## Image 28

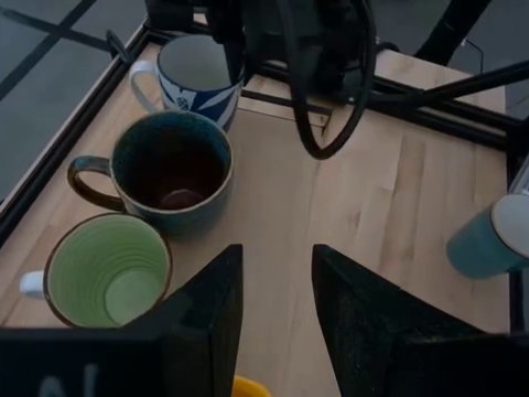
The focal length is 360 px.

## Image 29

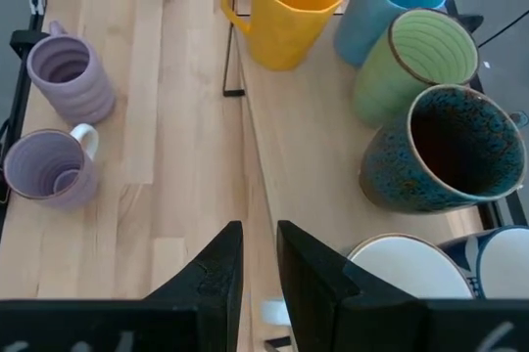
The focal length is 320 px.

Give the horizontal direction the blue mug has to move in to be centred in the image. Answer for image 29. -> Left
